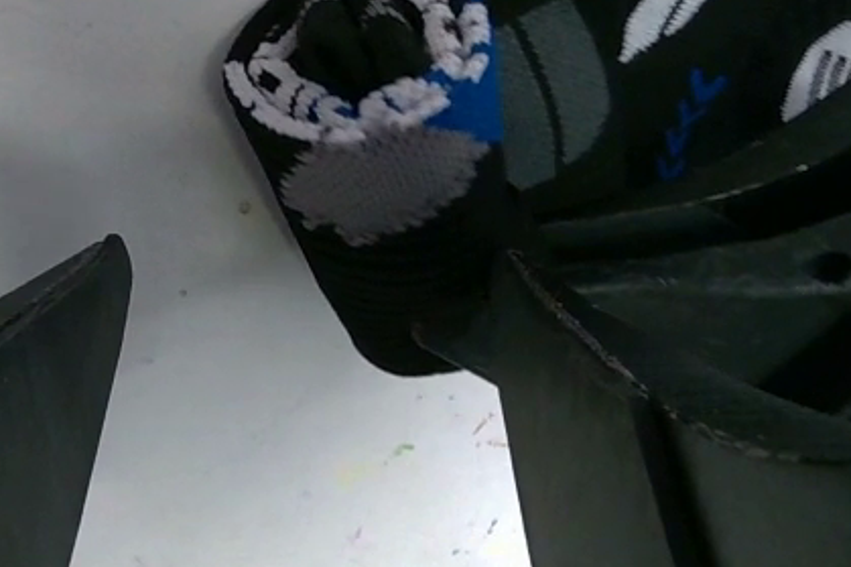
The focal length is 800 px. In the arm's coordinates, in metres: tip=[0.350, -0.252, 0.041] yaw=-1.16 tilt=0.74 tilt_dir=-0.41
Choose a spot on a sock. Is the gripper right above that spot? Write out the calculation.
Sock: at (587, 27)
Going straight down, the gripper lands at: (237, 207)
Error right in the image ≈ 0.069 m
Error up in the image ≈ 0.038 m
Image right, in the arm's axes = (cos(yaw), sin(yaw)) = (cos(-1.16), sin(-1.16)) = (0.399, -0.917)
Image up, in the arm's axes = (-sin(yaw), cos(yaw)) = (0.917, 0.399)
Move = error right · image right + error up · image up = 0.069 · (0.399, -0.917) + 0.038 · (0.917, 0.399) = (0.062, -0.048) m
Goal = tip + move = (0.350, -0.252) + (0.062, -0.048) = (0.412, -0.300) m
Length of the move = √(0.062² + (-0.048)²) = 0.078 m
Lined up (within 0.02 m)? 0.078 ≥ 0.02, so no
